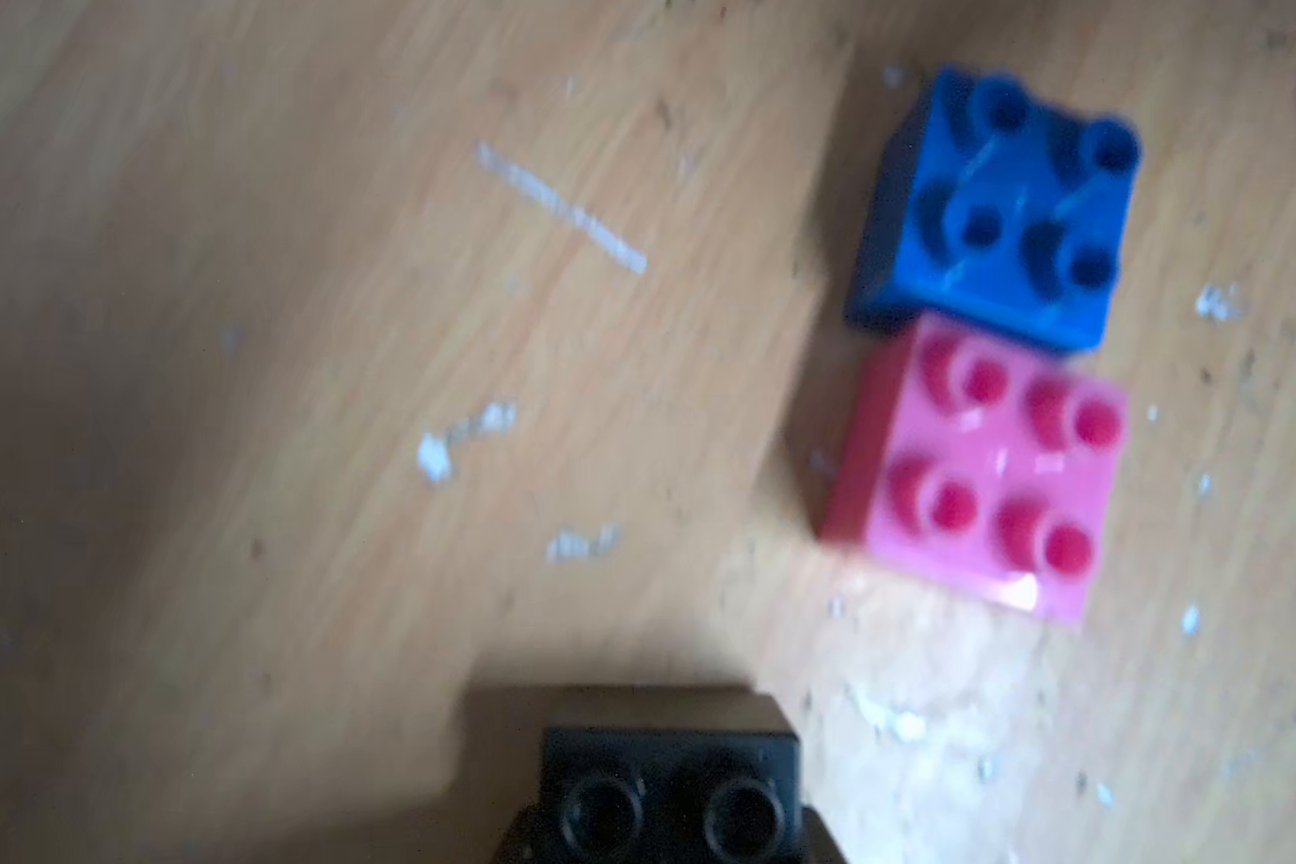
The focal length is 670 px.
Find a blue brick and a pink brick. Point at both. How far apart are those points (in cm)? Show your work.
Blue brick: at (999, 211), depth ≈ 8.9 cm
Pink brick: at (985, 435), depth ≈ 9.0 cm
Offset in the image plane ≈ 2.8 cm
Depth offset = 9.0 − 8.9 = 0.1 cm
Straight-line distance = √(offset in the image plane² + depth offset²) = √(2.8² + 0.1²) = 2.8 cm
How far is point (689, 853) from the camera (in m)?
0.081
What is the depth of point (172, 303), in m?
0.096
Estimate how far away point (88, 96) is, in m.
0.097
